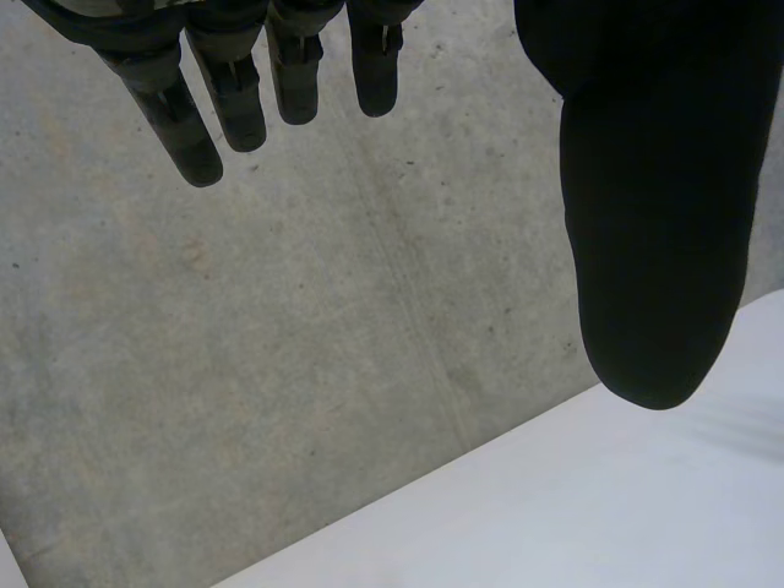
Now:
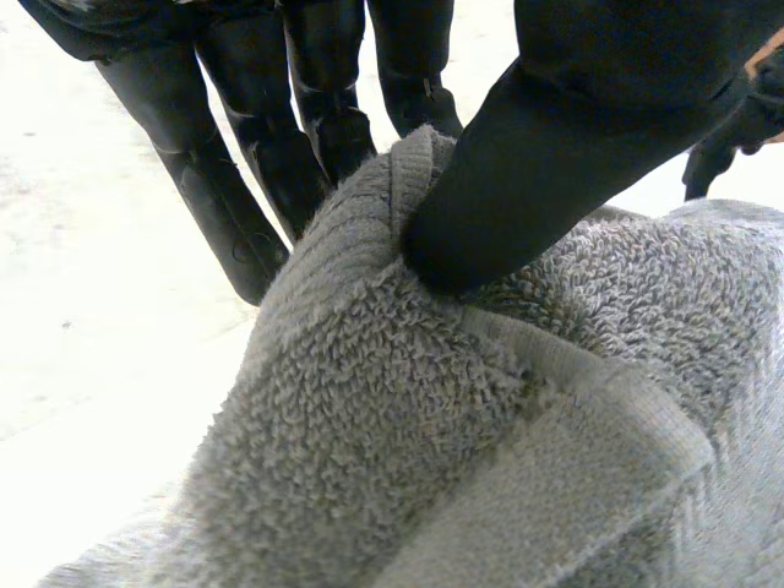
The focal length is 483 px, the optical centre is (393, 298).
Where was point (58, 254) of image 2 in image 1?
[311, 388]
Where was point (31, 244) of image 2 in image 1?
[292, 379]
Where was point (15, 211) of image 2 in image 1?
[283, 351]
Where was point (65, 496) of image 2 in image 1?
out of view
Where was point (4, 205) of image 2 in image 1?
[276, 346]
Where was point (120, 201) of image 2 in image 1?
[363, 340]
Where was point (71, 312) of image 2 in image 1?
[317, 442]
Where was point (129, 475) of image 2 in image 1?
out of view
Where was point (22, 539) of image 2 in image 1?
out of view
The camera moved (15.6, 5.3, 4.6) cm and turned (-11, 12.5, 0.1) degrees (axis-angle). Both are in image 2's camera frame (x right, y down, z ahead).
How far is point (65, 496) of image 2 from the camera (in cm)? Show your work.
Same point in image 1: out of view, so can't triangulate
Depth by eye: about 40.5 cm
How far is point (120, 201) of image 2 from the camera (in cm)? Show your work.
Same point in image 1: (363, 340)
Lens distortion: small
With the camera's turn undone = (363, 340) rotated by (11, -12.5, -0.1) degrees = (254, 247)
Parallax in x = 254 - 120 = 134 px
Pixels from centre = 254 - 393 = -139 px
Depth = (focal length * move right - pixels from centre * move ahead) / parallax = (483 * 15.6 - (-139) * 4.6) / 134 = (7534.8 - (-639.4)) / 134 = 8174.2 / 134 = 61.0 cm
